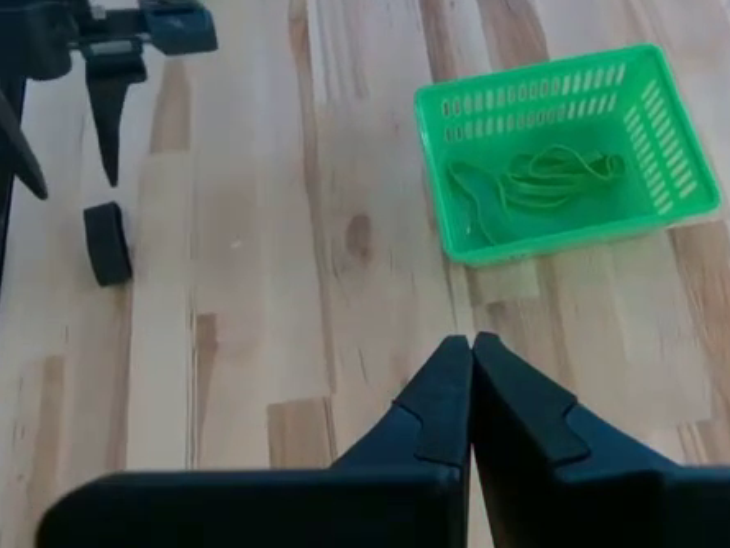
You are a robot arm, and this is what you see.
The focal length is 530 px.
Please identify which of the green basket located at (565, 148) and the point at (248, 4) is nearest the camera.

The green basket located at (565, 148)

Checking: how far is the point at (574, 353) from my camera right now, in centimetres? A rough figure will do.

31 centimetres

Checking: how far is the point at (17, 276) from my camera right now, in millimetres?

392 millimetres

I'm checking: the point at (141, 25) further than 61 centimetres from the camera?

No

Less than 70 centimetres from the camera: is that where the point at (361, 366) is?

Yes

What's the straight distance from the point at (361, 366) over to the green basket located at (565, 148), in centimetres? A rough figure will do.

19 centimetres

